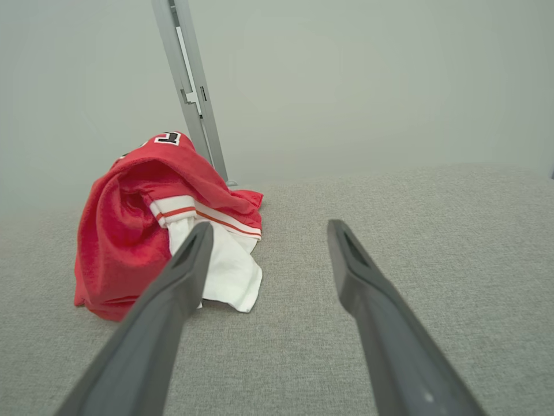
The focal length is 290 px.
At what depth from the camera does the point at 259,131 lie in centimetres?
74.5

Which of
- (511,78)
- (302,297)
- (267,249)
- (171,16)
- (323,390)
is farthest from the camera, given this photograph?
(511,78)

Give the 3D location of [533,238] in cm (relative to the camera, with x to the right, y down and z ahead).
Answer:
(25.1, 3.0, 28.6)

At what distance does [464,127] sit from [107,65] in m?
0.905

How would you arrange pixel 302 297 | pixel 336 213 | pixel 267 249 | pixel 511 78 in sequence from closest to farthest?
pixel 302 297 → pixel 267 249 → pixel 336 213 → pixel 511 78

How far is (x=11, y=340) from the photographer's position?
0.795ft

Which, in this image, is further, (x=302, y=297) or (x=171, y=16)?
(x=171, y=16)

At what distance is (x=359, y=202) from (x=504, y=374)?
227mm

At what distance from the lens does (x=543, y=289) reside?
0.766 ft

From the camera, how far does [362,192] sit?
402mm

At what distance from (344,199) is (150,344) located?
350 millimetres

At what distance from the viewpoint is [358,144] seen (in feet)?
2.496

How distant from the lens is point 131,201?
0.676 ft

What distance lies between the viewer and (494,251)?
0.905 feet

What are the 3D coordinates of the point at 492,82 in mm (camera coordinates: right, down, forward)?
(511, -296, 688)

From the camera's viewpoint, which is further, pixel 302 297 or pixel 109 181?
pixel 302 297

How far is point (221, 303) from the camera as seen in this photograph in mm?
252

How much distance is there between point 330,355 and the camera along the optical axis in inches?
8.09

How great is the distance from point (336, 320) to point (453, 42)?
71.2 centimetres

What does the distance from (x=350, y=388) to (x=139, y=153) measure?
0.704ft

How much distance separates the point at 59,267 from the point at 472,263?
1.456ft

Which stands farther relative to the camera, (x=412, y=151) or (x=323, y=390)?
(x=412, y=151)

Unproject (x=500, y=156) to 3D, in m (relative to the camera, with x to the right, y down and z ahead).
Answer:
(0.592, -0.136, 0.776)
